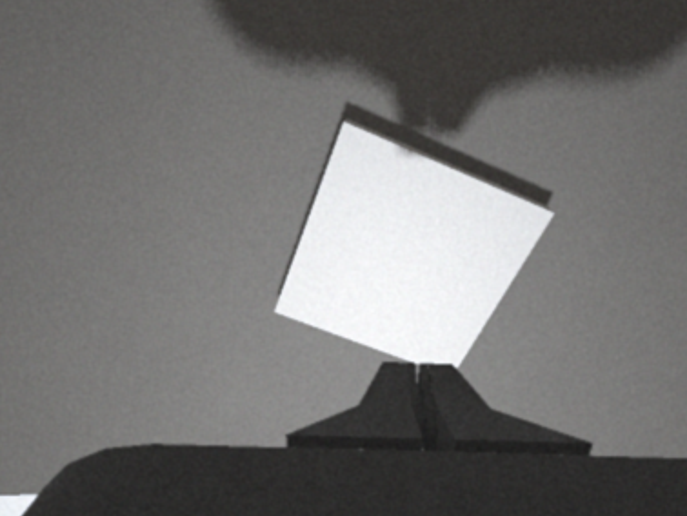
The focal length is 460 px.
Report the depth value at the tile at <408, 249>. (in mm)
Looks like 183 millimetres.
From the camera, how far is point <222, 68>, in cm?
Roughly 17.2 centimetres.
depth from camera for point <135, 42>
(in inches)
The camera is 6.8 inches from point <135, 42>.
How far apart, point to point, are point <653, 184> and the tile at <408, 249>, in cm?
My estimate is 9.8 centimetres.
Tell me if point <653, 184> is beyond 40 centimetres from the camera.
No.
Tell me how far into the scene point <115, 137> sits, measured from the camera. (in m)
I'd say 0.187 metres.
